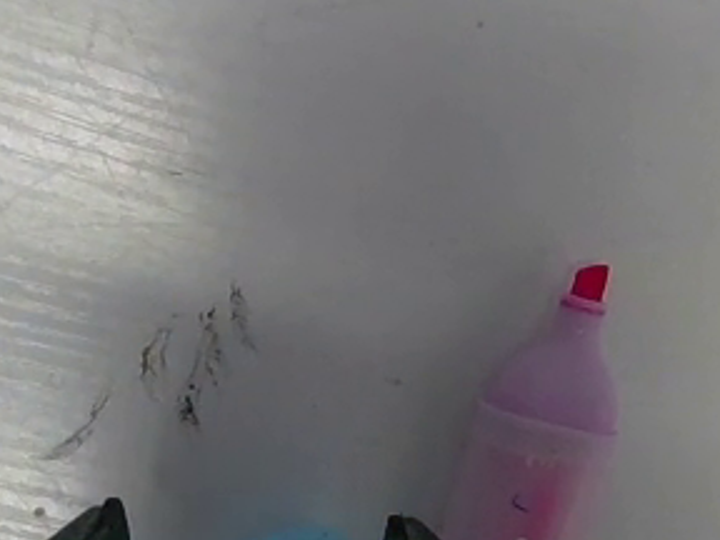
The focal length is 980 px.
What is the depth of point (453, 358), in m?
0.17
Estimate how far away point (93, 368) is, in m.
0.16
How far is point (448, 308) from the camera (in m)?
0.16
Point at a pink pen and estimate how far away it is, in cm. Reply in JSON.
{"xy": [543, 426], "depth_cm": 15.7}
